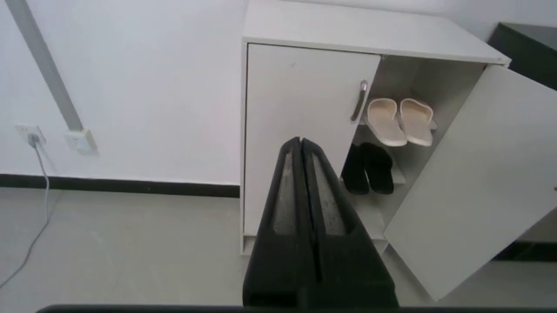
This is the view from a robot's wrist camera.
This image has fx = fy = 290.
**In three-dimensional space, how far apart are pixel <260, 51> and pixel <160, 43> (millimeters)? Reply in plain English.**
A string stretched from pixel <260, 51> to pixel <160, 43> would measure 379 mm.

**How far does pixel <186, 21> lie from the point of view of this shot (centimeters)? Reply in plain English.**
Seen from the camera, pixel <186, 21> lies at a depth of 66.9 cm.

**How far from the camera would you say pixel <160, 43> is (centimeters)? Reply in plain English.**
The distance between the lens and pixel <160, 43> is 70.0 cm.

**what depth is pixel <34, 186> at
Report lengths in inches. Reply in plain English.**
The distance from the camera to pixel <34, 186> is 40.3 in.

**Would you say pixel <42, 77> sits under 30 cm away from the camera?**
No.

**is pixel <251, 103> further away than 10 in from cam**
Yes.

